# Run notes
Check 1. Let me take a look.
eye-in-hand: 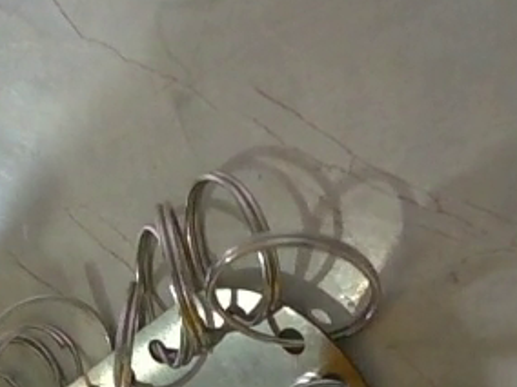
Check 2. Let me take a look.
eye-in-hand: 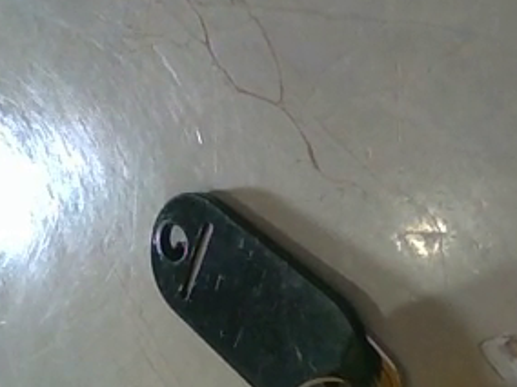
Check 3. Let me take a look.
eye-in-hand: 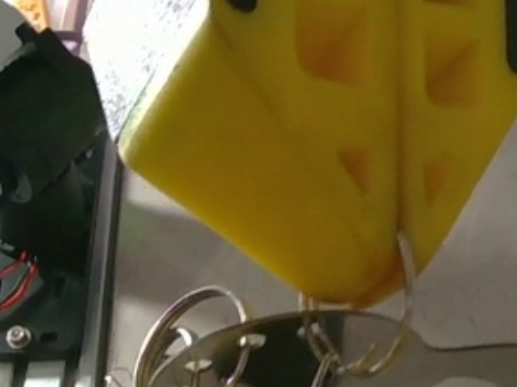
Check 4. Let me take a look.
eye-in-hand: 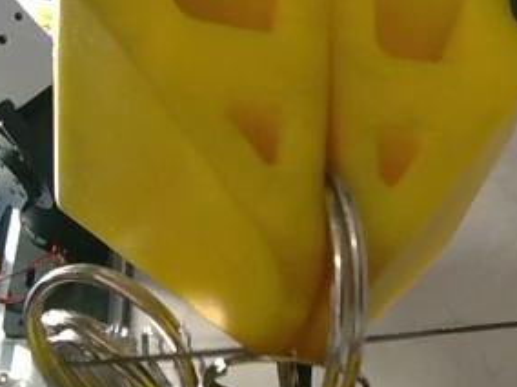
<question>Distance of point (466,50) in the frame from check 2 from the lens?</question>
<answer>8.6 centimetres</answer>
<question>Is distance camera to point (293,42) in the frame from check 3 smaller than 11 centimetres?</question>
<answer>Yes</answer>
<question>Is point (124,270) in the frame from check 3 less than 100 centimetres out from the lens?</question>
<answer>Yes</answer>
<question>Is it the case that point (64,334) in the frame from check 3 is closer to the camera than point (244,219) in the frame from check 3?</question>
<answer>No</answer>
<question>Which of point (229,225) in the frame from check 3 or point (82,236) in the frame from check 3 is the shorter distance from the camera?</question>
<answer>Point (229,225) in the frame from check 3</answer>
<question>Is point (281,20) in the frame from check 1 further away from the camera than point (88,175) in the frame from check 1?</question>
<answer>No</answer>
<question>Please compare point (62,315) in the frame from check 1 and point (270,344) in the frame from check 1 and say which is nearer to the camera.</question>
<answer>Point (270,344) in the frame from check 1</answer>
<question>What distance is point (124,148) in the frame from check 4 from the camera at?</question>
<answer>6.5 centimetres</answer>
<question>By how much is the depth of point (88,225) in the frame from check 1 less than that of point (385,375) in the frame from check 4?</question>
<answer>36.4 centimetres</answer>
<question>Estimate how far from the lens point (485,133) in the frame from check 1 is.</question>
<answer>8.3 centimetres</answer>
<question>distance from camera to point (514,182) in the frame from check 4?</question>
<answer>59.1 centimetres</answer>
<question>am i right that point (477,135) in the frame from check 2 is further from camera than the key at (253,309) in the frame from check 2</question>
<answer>No</answer>
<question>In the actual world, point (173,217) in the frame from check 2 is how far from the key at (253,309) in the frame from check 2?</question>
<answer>2.3 centimetres</answer>
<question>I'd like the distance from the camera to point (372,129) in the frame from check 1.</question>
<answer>9.1 centimetres</answer>
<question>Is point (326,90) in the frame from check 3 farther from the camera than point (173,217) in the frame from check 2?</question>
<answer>No</answer>
